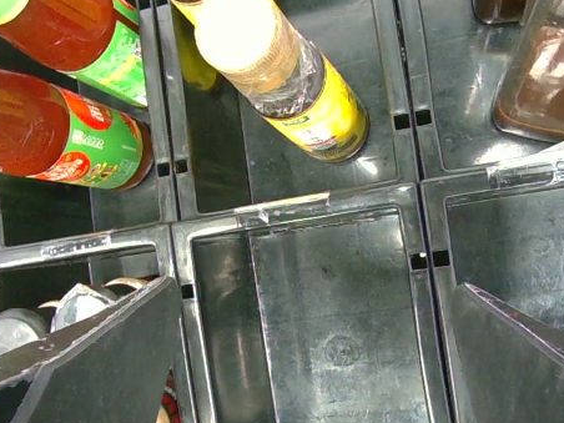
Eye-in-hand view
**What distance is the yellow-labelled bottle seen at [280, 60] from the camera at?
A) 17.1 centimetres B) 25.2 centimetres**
A

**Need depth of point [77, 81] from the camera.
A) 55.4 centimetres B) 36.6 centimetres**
B

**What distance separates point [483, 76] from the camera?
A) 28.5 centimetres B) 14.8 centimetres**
A

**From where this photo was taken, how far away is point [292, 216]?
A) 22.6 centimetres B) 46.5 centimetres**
A

